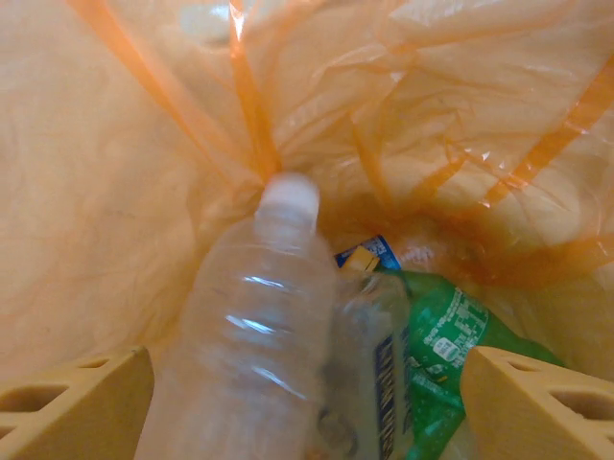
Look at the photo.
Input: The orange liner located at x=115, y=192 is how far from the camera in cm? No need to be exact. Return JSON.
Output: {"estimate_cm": 13}
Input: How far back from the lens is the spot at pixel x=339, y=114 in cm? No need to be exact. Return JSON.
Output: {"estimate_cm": 17}
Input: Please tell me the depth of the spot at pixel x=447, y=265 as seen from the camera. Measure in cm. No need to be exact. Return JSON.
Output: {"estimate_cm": 30}
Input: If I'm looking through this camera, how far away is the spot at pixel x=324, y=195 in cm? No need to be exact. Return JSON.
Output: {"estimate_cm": 25}
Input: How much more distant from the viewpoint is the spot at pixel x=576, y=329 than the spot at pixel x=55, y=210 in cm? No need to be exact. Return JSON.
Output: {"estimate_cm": 11}
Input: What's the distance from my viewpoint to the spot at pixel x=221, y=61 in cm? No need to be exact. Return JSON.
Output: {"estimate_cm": 12}
